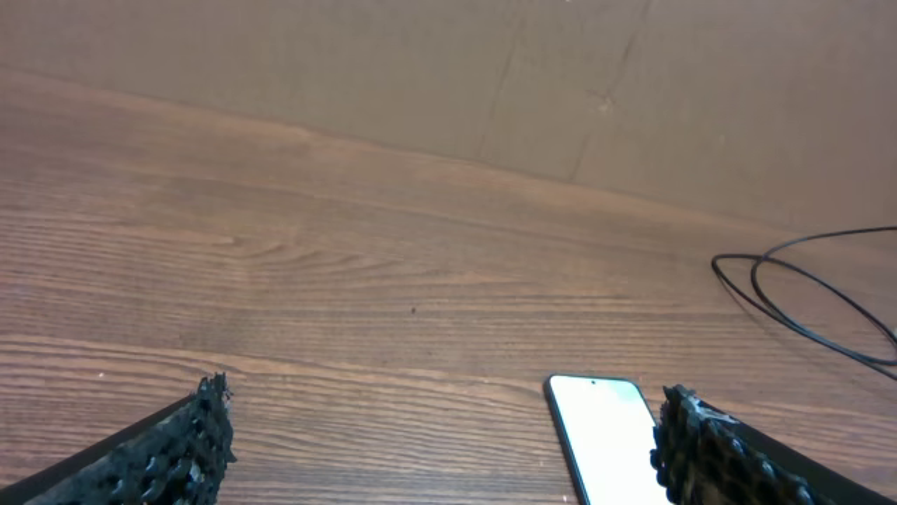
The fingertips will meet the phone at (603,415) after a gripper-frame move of 0.11 m right, 0.17 m down and 0.16 m forward.
